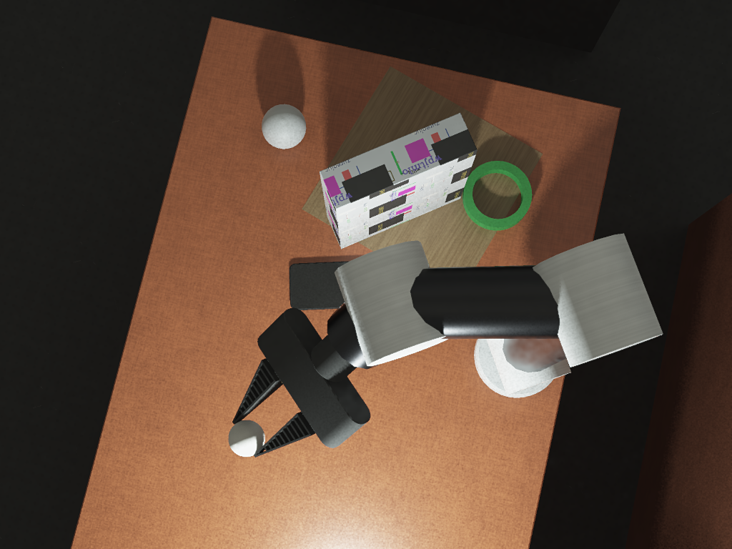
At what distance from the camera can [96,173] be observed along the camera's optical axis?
2477 millimetres

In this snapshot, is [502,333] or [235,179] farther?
[235,179]

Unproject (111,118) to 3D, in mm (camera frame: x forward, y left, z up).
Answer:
(2495, 533, 327)

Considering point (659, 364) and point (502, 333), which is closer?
point (502, 333)

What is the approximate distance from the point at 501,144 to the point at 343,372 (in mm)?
664

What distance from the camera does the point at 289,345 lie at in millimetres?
1301

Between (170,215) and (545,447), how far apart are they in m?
0.66

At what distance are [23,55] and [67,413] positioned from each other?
76.2cm

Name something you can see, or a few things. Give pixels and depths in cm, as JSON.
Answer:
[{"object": "ball", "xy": [284, 126], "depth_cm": 175.2}, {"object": "box", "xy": [398, 180], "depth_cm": 150.9}]

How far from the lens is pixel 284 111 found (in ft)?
5.77

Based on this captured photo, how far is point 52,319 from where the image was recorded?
7.976 ft

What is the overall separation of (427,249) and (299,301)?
20.6cm

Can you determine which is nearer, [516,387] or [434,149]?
[434,149]

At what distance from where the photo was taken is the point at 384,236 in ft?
5.88

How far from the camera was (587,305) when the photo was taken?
3.642 feet

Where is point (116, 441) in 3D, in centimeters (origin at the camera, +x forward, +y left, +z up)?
(174.8, 36.6, -24.5)

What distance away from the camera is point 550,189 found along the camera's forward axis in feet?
5.92

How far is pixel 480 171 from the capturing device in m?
1.78
